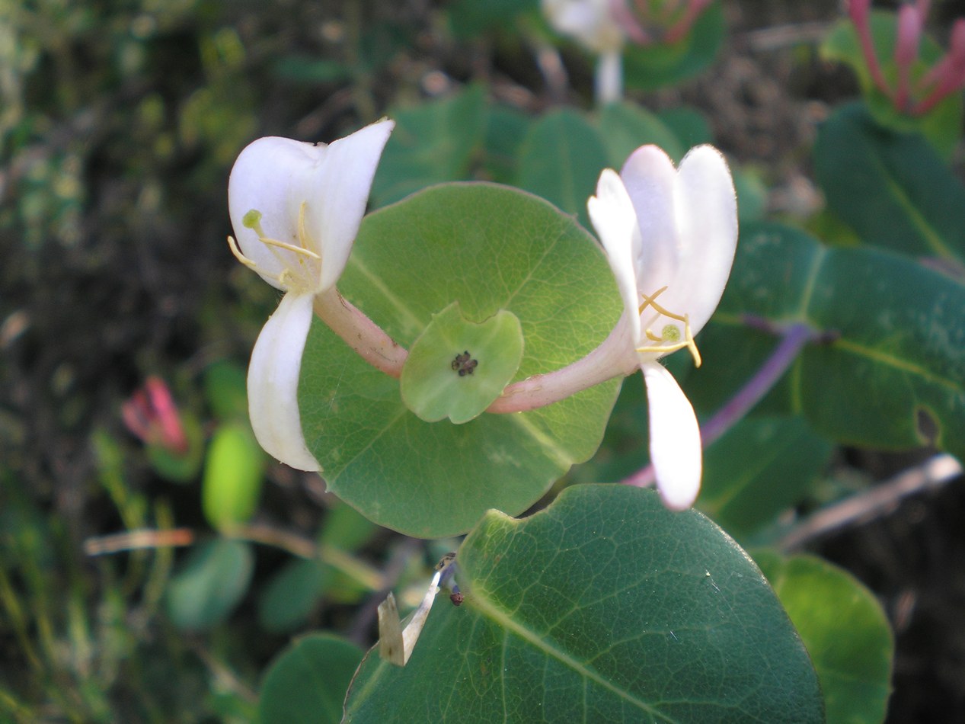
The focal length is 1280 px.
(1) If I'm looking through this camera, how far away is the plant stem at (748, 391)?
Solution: 16.3 centimeters.
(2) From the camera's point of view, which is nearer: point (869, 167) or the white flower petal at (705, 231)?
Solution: The white flower petal at (705, 231).
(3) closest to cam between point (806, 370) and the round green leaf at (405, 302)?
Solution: The round green leaf at (405, 302).
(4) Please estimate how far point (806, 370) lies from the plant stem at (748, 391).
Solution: 1.3 centimeters.
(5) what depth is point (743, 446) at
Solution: 19.8 centimeters.
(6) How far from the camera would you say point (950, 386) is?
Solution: 15.5 centimeters.
